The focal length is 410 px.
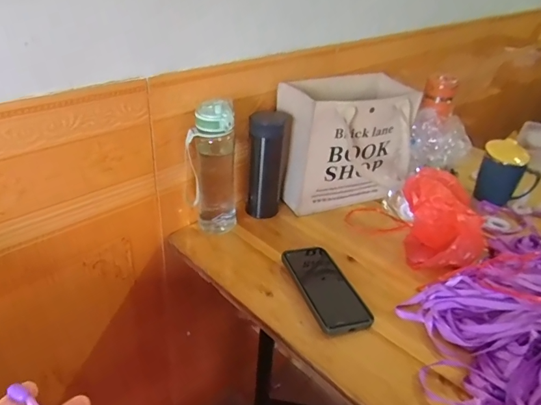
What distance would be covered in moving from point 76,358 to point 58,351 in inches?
1.44

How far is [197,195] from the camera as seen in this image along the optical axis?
69.2 centimetres

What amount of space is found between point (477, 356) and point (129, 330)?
58.9 centimetres

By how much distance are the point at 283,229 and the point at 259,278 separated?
0.145m

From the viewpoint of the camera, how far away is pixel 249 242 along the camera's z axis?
71.1 cm

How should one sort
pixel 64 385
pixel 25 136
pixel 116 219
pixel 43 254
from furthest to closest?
1. pixel 64 385
2. pixel 116 219
3. pixel 43 254
4. pixel 25 136

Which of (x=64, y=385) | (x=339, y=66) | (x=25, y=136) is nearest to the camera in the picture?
(x=25, y=136)

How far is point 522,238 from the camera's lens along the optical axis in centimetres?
67.4

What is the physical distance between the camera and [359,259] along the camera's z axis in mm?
689

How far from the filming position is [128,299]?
725 mm

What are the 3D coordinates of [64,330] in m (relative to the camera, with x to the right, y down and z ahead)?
(-0.331, 0.207, 0.632)

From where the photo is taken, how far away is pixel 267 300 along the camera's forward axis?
59.6 centimetres

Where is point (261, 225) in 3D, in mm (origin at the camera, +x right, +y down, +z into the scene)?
(-17, 43, 761)

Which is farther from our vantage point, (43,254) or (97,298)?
(97,298)

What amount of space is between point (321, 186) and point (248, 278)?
0.796ft

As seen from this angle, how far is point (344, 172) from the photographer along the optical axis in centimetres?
77.7

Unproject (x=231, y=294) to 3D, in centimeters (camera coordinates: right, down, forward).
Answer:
(-5.8, 13.8, 60.1)

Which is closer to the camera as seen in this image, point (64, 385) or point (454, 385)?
point (454, 385)

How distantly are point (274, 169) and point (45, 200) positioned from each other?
14.98 inches

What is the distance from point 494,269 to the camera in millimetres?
606

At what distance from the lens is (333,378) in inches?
19.53

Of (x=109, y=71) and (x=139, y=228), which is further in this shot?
(x=139, y=228)

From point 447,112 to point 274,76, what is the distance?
1.630 ft
